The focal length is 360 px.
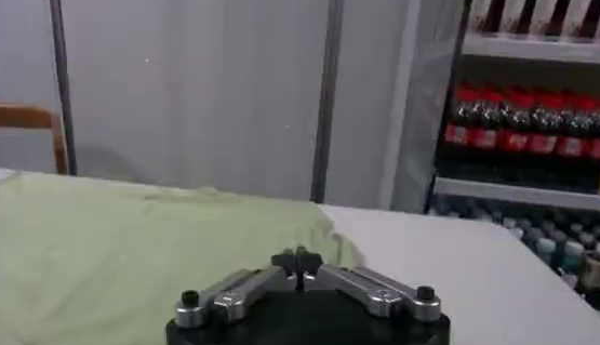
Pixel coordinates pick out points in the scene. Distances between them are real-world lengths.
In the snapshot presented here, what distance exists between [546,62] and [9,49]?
221.1 centimetres

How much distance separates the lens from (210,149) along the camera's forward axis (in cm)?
168.2

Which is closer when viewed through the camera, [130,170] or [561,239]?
[561,239]

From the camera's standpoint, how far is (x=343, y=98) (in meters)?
1.55

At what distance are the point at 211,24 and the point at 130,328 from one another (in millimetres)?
1474

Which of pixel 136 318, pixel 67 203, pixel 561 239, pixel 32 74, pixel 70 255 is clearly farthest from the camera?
pixel 32 74

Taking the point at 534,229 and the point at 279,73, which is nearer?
the point at 534,229

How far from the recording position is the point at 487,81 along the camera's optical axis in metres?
1.19

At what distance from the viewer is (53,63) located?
1633 millimetres

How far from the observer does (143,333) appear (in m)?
0.28

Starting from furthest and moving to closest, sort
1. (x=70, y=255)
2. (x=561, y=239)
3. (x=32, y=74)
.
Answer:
(x=32, y=74)
(x=561, y=239)
(x=70, y=255)

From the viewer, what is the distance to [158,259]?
0.39 meters

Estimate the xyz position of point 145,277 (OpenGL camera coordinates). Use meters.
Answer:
(-0.156, -0.106, -0.352)

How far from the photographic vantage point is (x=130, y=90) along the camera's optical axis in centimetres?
163.9

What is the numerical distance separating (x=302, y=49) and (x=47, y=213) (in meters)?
1.25

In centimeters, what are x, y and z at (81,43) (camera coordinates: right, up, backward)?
(-99.3, 58.3, -159.7)

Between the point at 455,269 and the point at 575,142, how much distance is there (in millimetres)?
742

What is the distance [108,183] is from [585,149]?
3.599 feet

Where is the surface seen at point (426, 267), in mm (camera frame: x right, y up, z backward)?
(147, -111, -418)

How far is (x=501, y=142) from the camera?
3.084ft

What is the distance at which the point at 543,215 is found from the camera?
114.8 cm

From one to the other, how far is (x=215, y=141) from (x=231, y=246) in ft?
4.26
